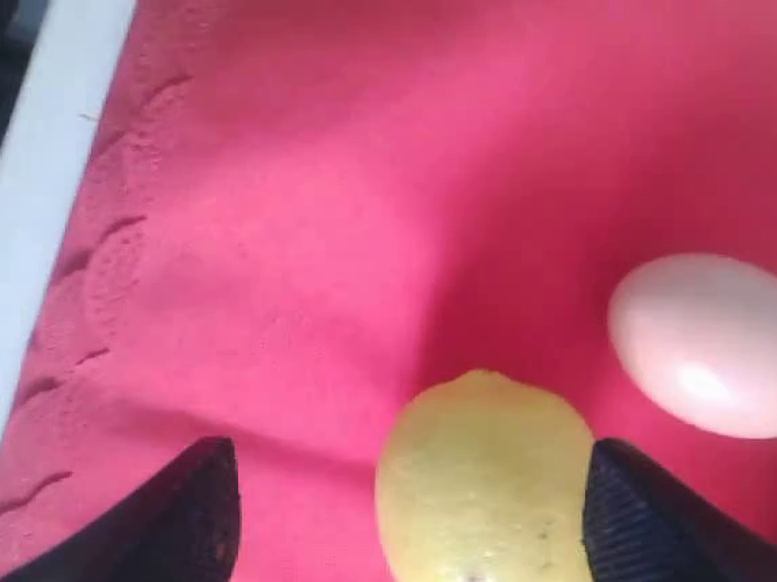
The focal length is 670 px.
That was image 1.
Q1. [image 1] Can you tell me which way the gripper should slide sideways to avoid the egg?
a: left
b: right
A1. a

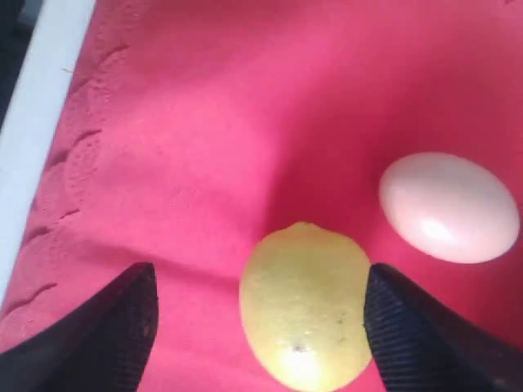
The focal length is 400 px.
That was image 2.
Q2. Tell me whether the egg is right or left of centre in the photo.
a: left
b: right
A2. b

